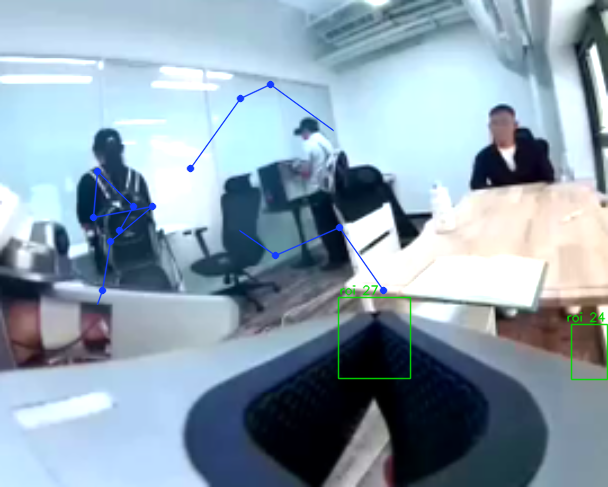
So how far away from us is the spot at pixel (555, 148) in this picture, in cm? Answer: 228 centimeters
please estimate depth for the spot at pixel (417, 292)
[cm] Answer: 66 centimeters
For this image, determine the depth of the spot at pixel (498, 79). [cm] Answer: 273 centimeters
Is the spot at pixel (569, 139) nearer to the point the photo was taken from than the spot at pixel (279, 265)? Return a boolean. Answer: True
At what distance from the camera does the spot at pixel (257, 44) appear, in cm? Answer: 323 centimeters
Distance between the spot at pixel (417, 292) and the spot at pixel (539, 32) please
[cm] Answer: 281 centimeters
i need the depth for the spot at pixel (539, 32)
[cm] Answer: 164 centimeters
